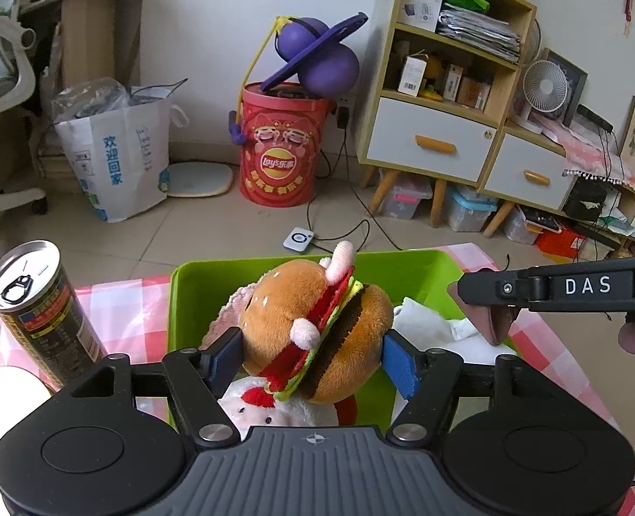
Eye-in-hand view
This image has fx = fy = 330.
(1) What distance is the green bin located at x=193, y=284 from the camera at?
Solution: About 24.0cm
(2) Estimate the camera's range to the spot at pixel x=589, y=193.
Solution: About 88.7cm
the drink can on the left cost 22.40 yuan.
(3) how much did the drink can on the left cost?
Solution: it cost 22.40 yuan.
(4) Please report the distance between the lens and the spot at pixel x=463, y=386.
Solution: About 9.0cm
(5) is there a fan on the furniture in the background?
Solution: yes, a small white fan is sitting on the cabinet.
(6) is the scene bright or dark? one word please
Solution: bright
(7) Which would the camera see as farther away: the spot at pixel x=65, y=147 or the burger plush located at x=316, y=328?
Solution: The spot at pixel x=65, y=147
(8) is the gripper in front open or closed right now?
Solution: it's open, with its two fingers spread apart.
